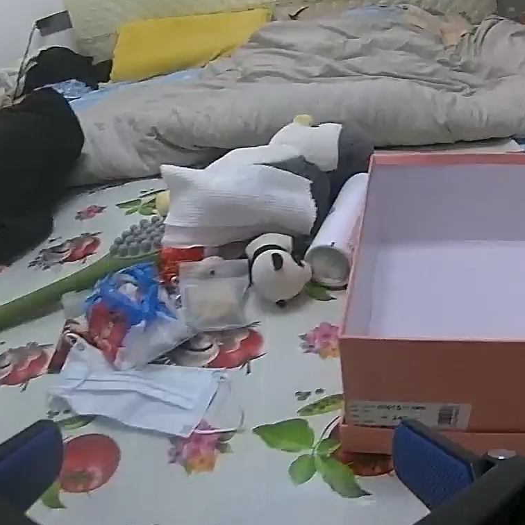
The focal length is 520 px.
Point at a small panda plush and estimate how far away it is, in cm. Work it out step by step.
Position in the image: (280, 277)
Opposite edges: (250, 283), (294, 258)
Size in the image = sqrt((294 - 250)**2 + (283 - 258)**2) = 51 px
Real size ~ 5.7 cm
Distance from the camera = focal length * real size / size in the image = 520 * 5.7 / 51 = 58.1 cm
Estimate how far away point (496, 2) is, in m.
1.689
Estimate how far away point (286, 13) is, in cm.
186.8
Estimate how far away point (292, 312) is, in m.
0.567
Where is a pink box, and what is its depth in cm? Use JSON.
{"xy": [523, 305], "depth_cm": 48.9}
